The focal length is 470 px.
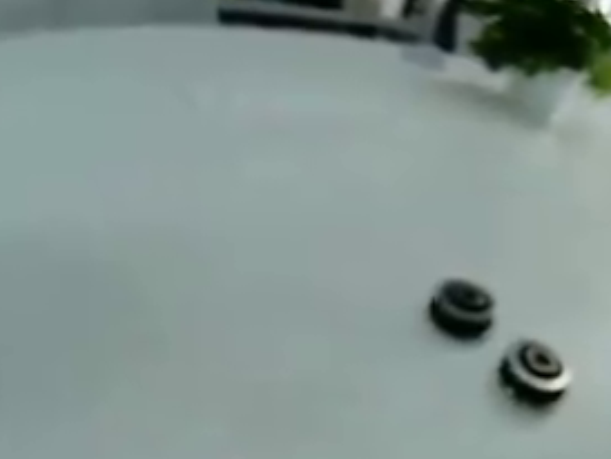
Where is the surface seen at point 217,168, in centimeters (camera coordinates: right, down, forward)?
(-8.5, -5.7, 44.2)

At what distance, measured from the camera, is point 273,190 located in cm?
42.0

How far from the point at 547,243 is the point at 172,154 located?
37.8cm

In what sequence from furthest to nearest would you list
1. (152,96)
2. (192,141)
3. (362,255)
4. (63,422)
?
(152,96) > (192,141) > (362,255) > (63,422)

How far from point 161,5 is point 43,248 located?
3.776 ft

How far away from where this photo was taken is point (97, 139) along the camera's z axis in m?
0.47

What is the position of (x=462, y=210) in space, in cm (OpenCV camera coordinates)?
(15.2, -2.0, 44.3)

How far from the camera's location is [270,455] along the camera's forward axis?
0.20m

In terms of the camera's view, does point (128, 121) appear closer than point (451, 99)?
Yes

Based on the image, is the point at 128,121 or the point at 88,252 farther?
the point at 128,121

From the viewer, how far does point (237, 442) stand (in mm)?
207

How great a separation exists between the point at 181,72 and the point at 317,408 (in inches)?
24.55

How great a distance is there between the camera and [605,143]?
2.836 ft

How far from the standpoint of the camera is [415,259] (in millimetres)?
358

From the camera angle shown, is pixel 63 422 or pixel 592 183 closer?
pixel 63 422

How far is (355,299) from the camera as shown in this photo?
12.10 inches

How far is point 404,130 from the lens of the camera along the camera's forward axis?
0.62 meters

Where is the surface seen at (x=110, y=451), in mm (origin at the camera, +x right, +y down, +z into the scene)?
(-98, 97, 192)

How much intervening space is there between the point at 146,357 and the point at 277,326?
0.265 feet

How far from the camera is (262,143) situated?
1.663 ft

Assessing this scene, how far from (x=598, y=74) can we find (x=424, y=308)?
77.2 centimetres

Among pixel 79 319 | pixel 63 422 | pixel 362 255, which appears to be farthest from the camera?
pixel 362 255

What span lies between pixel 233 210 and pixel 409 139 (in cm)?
30.8
